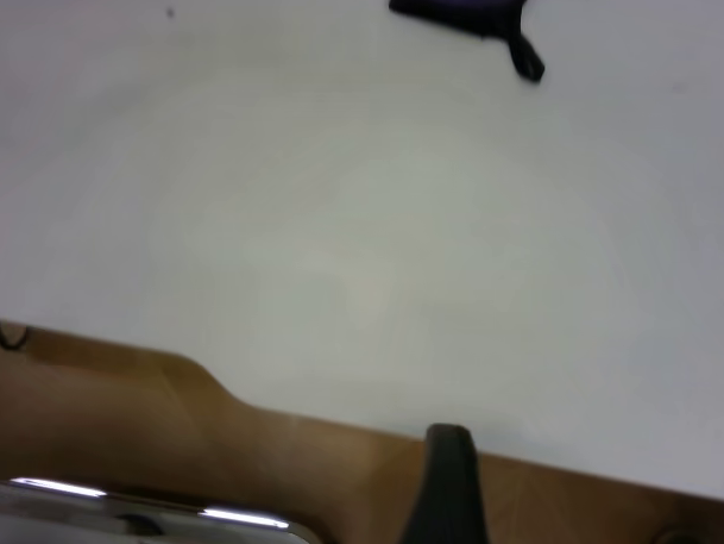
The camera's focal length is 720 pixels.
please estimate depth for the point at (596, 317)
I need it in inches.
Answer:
19.8 in
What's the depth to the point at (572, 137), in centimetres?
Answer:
52.4 cm
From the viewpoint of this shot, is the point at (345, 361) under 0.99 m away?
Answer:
Yes
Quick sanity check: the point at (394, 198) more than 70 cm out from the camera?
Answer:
No
